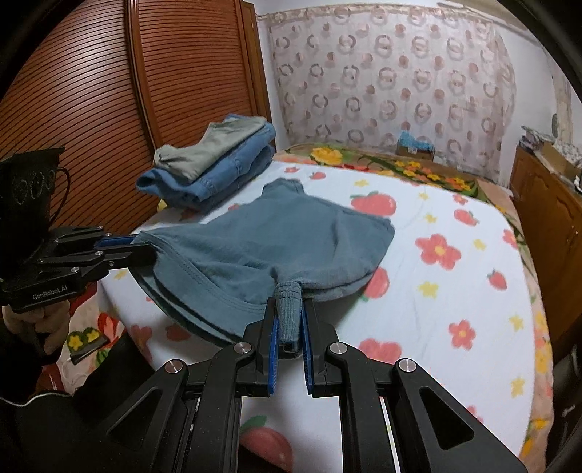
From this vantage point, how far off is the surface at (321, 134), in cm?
It's about 197.9 cm away.
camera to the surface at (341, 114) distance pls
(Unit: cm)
About 174.9 cm.
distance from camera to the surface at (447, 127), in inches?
Roughly 52.4 in.
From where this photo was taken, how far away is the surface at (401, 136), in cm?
About 161.0 cm.
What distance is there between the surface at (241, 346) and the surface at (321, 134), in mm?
Best guess: 2237 mm.
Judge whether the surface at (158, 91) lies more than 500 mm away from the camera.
Yes.
